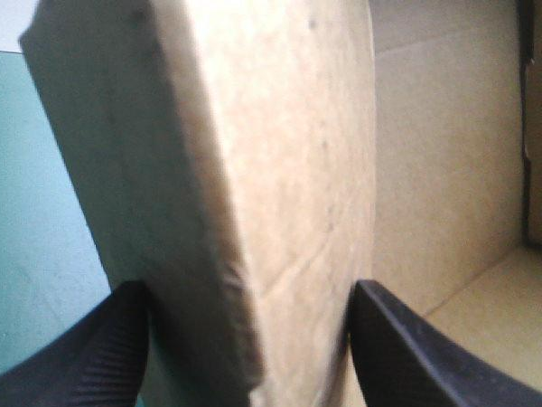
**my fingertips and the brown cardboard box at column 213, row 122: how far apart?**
0.07 metres

